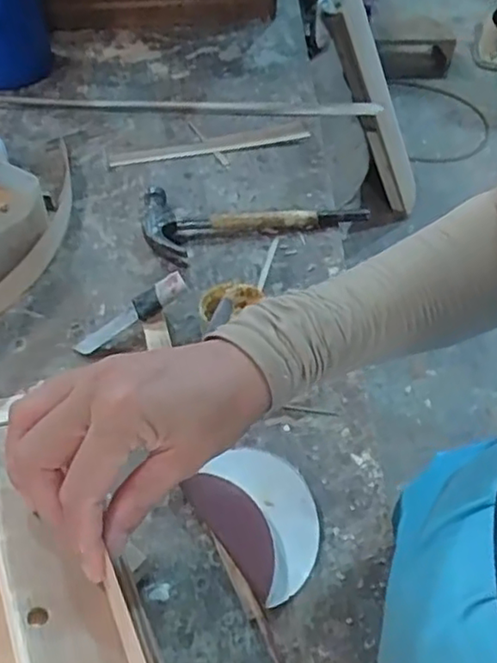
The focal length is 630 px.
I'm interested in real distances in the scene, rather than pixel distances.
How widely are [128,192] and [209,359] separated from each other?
44.1cm

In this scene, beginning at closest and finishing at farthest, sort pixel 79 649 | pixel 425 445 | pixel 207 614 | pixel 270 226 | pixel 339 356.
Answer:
pixel 79 649 → pixel 339 356 → pixel 207 614 → pixel 270 226 → pixel 425 445

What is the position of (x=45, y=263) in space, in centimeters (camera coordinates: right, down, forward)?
(-20.1, -6.7, 62.3)

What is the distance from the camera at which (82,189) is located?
2.284 ft

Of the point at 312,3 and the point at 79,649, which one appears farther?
the point at 312,3

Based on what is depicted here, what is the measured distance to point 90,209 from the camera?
2.230ft

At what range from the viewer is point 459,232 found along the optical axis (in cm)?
38.2

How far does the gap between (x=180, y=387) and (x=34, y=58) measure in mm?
777

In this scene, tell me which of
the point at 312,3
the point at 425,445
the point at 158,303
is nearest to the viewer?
the point at 158,303

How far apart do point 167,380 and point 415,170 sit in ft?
6.404

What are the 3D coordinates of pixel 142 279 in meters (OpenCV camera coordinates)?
(-0.105, -0.051, 0.620)

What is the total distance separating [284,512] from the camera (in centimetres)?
47.6

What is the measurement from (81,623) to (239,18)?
2.879 ft

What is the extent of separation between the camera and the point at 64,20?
888 mm

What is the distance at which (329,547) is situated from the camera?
46.8cm

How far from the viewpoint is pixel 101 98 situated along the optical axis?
809 mm

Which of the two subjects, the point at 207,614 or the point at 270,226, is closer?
the point at 207,614

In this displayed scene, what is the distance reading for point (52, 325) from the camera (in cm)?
58.4

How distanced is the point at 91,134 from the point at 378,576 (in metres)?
0.586

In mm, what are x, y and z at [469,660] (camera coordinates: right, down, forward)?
(101, 151, 297)

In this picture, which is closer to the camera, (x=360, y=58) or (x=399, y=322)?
(x=399, y=322)

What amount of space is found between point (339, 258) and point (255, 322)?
333 millimetres

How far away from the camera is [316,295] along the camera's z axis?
35.1cm
